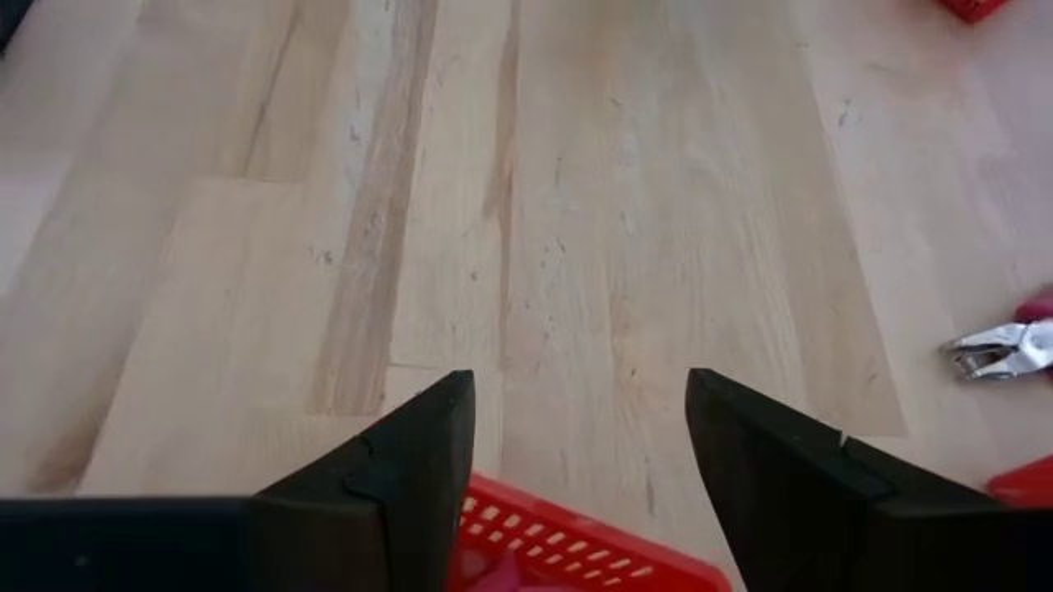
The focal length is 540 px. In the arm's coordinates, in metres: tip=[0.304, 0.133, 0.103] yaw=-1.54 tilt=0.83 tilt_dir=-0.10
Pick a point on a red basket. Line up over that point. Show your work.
Red basket: at (576, 553)
Where the gripper would land: (517, 471)
Gap right in the picture ≈ 0.014 m
Gap up in the picture ≈ -0.028 m
Picture right, in the arm's axes = (cos(yaw), sin(yaw)) = (cos(-1.54), sin(-1.54)) = (0.031, -1.000)
Picture up, in the arm's axes = (-sin(yaw), cos(yaw)) = (1.000, 0.031)
Move = gap right × picture right + gap up × picture up = 0.014 × (0.031, -1.000) + (-0.028) × (1.000, 0.031) = (-0.028, -0.015) m
Goal = tip + move = (0.304, 0.133) + (-0.028, -0.015) = (0.276, 0.118) m
Length of the move = √((-0.028)² + (-0.015)²) = 0.032 m
Lined up already (within 0.02 m)? 0.032 ≥ 0.02, so no
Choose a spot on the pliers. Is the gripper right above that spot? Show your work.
Pliers: at (1004, 352)
Where the gripper would land: (517, 471)
Gap right in the picture ≈ 0.236 m
Gap up in the picture ≈ 0.059 m
Picture right, in the arm's axes = (cos(yaw), sin(yaw)) = (cos(-1.54), sin(-1.54)) = (0.031, -1.000)
Picture up, in the arm's axes = (-sin(yaw), cos(yaw)) = (1.000, 0.031)
Move = gap right × picture right + gap up × picture up = 0.236 × (0.031, -1.000) + 0.059 × (1.000, 0.031) = (0.066, -0.234) m
Goal = tip + move = (0.304, 0.133) + (0.066, -0.234) = (0.370, -0.101) m
Length of the move = √(0.066² + (-0.234)²) = 0.243 m
Lined up (within 0.02 m)? 0.243 ≥ 0.02, so no
